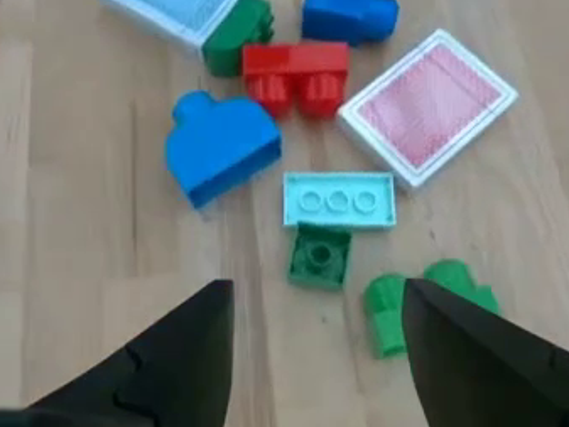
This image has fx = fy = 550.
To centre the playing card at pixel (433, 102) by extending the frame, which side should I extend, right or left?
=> right
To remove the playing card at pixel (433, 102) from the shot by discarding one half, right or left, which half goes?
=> right
